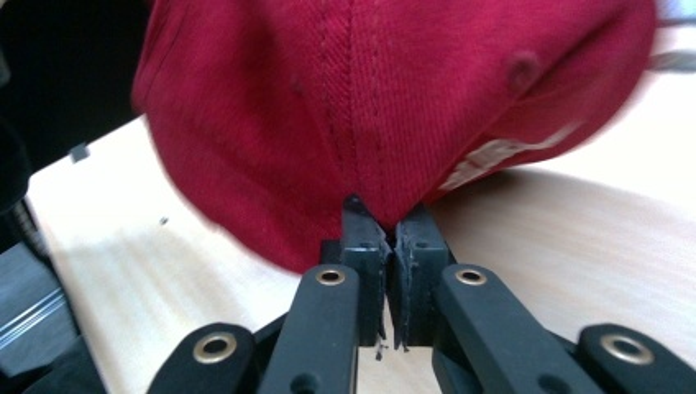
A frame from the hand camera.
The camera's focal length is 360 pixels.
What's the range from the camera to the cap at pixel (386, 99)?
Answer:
Approximately 3.4 inches.
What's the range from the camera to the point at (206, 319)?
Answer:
Approximately 9.4 inches.
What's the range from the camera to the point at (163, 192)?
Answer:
Approximately 14.3 inches.
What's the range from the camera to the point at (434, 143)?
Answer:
Approximately 3.4 inches.
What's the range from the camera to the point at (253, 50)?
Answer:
Approximately 4.9 inches.
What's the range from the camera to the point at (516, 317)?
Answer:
Approximately 2.3 inches.
